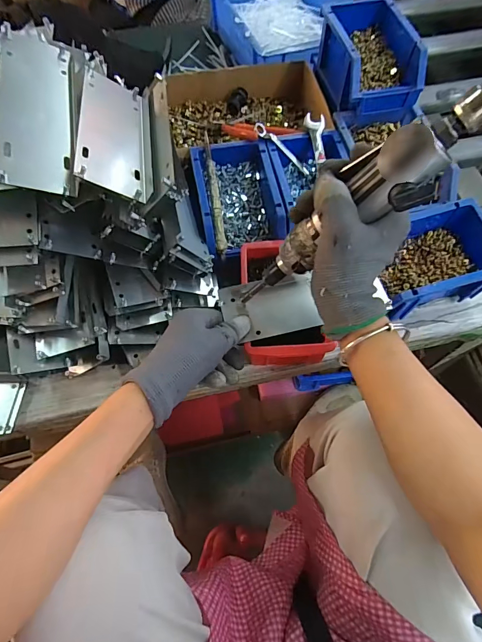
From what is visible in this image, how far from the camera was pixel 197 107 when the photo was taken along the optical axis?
0.603 meters

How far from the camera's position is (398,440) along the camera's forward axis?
0.290 meters

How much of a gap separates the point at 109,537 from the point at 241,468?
85.9 centimetres

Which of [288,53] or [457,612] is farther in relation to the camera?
[288,53]

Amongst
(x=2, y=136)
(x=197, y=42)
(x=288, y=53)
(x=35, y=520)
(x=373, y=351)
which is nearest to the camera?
(x=35, y=520)

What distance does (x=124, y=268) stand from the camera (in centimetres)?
42.1

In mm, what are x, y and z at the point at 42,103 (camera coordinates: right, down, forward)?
(-191, -209, 358)

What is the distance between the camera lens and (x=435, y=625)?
1.016 feet

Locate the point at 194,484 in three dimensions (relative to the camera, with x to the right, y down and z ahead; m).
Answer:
(-0.130, 0.460, 0.990)

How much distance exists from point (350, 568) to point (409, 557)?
0.066 metres

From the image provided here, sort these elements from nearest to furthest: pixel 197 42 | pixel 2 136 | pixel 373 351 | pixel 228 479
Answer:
1. pixel 373 351
2. pixel 2 136
3. pixel 197 42
4. pixel 228 479

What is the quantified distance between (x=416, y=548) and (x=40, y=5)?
0.792 metres

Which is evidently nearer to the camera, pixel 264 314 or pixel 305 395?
pixel 264 314

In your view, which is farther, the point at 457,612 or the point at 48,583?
the point at 457,612

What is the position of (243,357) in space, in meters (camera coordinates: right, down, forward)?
(0.003, 0.044, 0.417)

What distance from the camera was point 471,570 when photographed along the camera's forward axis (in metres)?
0.258

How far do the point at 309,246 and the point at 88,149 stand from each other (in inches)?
8.32

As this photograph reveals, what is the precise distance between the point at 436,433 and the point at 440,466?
0.025 meters

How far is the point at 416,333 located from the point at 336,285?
21.0cm

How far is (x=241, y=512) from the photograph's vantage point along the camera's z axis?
1073mm

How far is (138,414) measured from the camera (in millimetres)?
283

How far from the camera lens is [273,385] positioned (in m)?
0.778

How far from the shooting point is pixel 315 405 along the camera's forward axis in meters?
0.738
